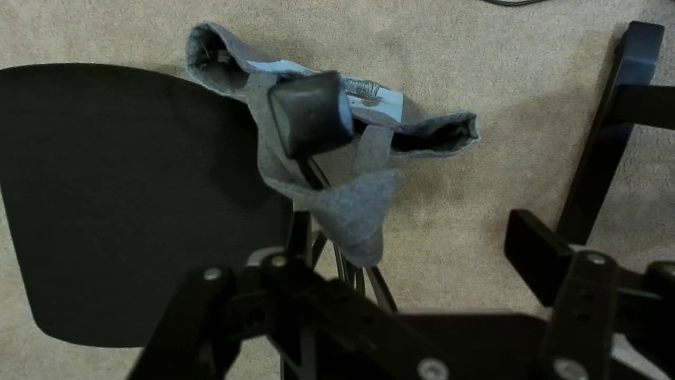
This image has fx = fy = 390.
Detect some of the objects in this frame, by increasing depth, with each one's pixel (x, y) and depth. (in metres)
1. black metal stand: [309, 122], 0.126 m
2. black chair: [117, 183], 0.567 m
3. black metal stand: [628, 99], 0.848 m

